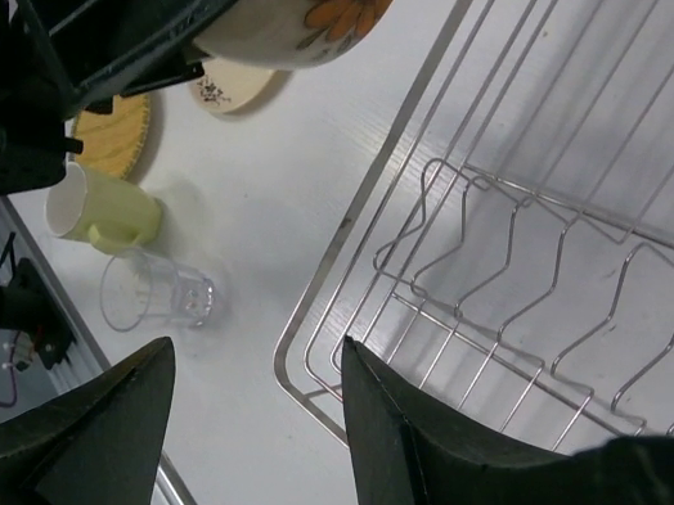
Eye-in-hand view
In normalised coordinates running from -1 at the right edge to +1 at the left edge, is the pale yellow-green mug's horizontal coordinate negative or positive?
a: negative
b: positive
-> b
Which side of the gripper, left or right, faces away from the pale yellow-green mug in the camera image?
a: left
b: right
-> b
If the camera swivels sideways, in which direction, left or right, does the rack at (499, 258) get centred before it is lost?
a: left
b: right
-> b
